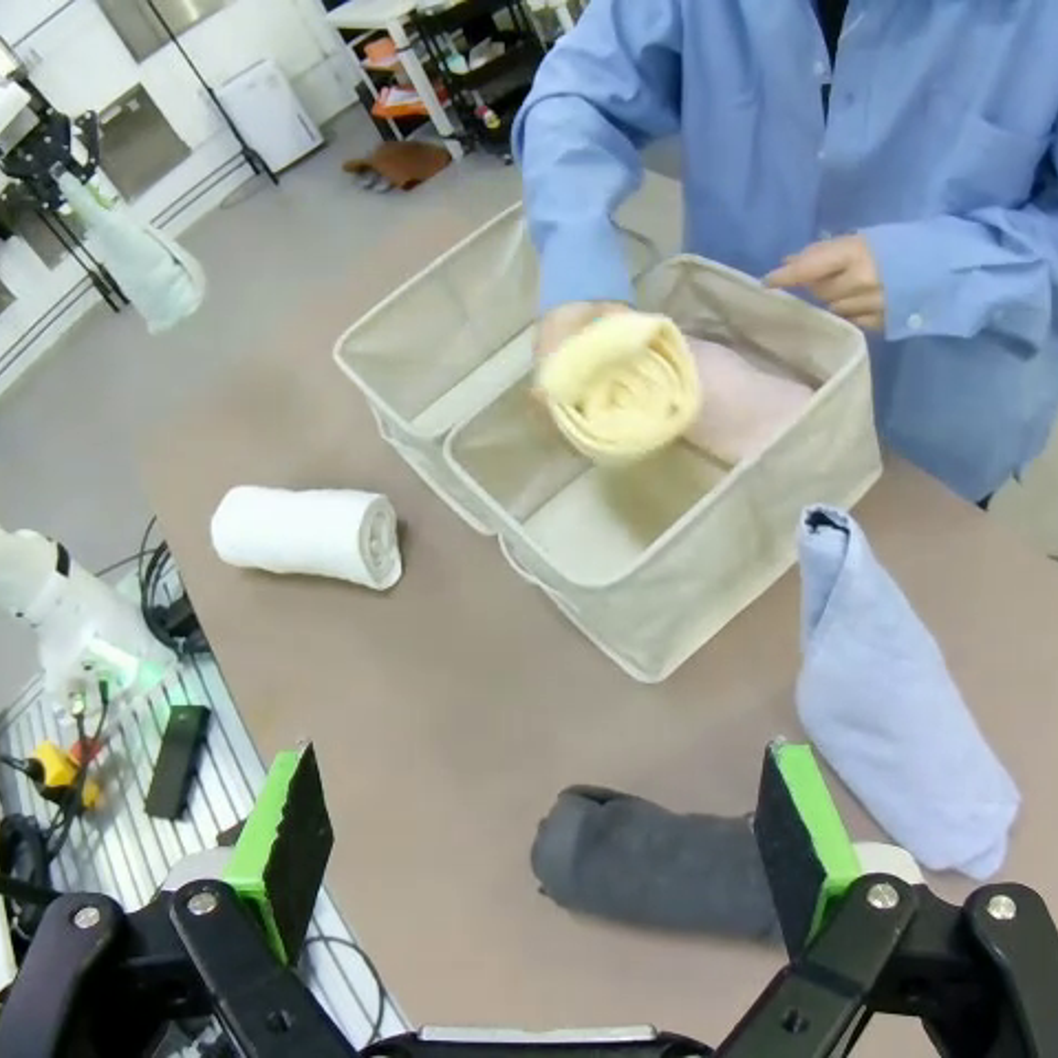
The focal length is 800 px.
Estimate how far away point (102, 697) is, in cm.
97.3
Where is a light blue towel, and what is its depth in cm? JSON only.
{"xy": [887, 717], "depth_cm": 42.9}
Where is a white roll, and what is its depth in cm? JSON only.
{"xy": [281, 530], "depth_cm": 75.4}
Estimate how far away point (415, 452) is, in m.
0.737
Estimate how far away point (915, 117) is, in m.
0.477
